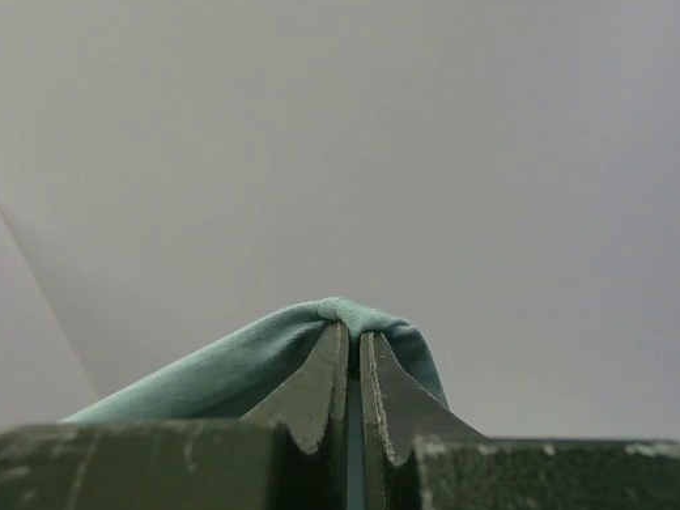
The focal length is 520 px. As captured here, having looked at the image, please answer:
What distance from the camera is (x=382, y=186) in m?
0.775

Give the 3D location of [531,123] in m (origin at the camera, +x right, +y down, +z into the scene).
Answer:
(0.259, -0.177, 0.690)

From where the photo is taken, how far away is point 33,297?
1.022 m

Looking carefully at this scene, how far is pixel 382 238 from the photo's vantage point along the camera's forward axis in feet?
2.627

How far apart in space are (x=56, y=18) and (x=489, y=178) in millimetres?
720

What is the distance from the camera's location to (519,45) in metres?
0.663

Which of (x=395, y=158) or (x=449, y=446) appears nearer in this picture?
(x=449, y=446)

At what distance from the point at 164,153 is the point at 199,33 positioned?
199 millimetres

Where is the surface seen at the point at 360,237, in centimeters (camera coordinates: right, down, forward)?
(3.2, -2.7, 81.0)

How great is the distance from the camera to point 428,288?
2.636 ft

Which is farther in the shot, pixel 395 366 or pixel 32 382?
pixel 32 382

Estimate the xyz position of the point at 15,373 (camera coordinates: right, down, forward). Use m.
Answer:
(-0.598, 0.218, 0.952)

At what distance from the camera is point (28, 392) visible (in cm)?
96.0

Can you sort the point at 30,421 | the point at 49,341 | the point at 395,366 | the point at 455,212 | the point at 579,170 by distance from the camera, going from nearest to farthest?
1. the point at 395,366
2. the point at 579,170
3. the point at 455,212
4. the point at 30,421
5. the point at 49,341

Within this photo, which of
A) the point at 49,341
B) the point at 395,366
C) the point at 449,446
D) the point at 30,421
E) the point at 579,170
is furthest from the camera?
the point at 49,341

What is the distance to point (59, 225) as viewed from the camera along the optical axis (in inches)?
38.05

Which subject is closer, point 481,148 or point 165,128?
point 481,148

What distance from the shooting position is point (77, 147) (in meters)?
0.903

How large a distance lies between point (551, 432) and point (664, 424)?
2.990 ft

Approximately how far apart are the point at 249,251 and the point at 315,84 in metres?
0.294

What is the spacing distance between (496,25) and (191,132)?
48.1 centimetres

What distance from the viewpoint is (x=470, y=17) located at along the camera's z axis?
67.0cm

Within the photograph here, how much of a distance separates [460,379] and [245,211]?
0.450 m
